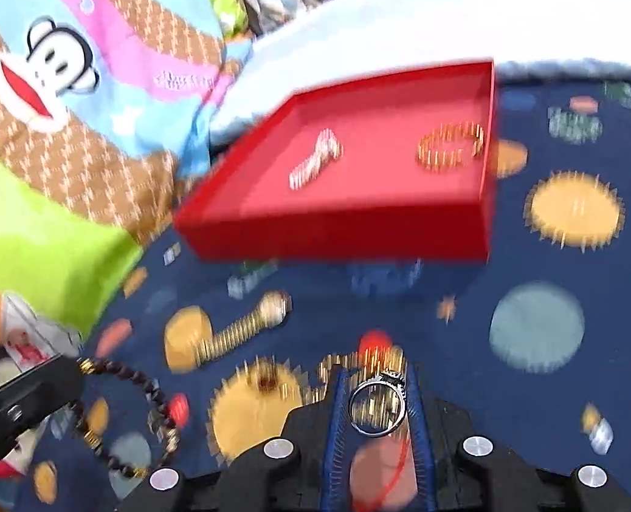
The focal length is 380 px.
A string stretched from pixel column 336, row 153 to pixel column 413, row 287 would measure 19.1 cm.
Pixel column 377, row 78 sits 37.9 cm from the camera.
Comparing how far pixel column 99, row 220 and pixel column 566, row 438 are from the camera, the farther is pixel column 99, row 220.
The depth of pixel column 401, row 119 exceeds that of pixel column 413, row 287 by 15.7 cm.
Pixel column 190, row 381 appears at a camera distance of 23.8 cm.
